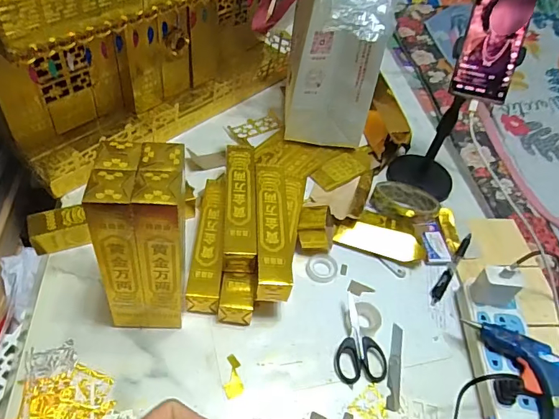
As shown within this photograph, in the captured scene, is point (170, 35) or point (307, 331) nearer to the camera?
point (307, 331)

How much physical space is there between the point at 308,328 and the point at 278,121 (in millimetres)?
421

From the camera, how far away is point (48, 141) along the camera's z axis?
703 mm

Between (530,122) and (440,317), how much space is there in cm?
110.6

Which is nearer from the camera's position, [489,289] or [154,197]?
[154,197]

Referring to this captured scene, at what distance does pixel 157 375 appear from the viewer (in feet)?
1.67

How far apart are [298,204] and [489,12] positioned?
1.173 feet

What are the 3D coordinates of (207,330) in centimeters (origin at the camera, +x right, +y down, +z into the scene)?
(-9.3, 15.5, 55.4)

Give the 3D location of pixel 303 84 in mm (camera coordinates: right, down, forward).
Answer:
(37, -203, 714)

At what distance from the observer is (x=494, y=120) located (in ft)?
4.73

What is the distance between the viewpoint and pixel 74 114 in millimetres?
717

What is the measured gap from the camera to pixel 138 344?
1.739 ft

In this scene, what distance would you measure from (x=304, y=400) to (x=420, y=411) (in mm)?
133

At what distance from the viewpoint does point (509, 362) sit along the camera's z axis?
1.766 ft

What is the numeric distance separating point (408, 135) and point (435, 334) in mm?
350

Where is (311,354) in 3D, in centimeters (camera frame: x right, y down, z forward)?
(3.9, 18.0, 55.0)

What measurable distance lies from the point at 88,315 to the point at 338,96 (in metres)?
0.51

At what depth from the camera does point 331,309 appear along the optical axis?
0.59m

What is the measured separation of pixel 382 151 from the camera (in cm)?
80.0

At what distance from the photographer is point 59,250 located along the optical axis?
60.2cm

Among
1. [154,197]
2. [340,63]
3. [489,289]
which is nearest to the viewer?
[154,197]

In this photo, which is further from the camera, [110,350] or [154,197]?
[110,350]

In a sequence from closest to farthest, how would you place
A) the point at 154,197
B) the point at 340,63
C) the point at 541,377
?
1. the point at 154,197
2. the point at 541,377
3. the point at 340,63
